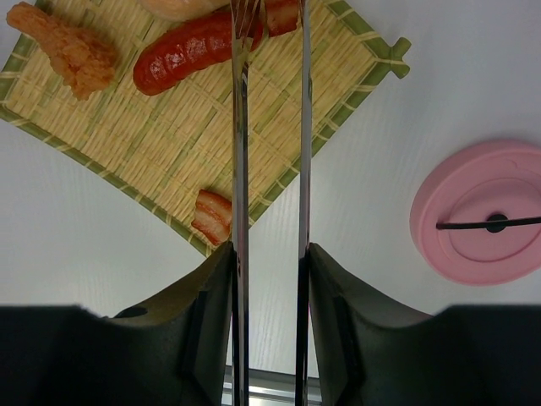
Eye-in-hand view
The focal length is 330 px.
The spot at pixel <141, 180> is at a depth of 0.270 meters.
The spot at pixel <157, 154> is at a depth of 0.262 meters.
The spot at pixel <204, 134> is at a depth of 0.255 meters.
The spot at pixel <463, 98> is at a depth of 0.237 meters.
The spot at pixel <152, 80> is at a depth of 0.220 meters.
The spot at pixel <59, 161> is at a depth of 0.274 meters.
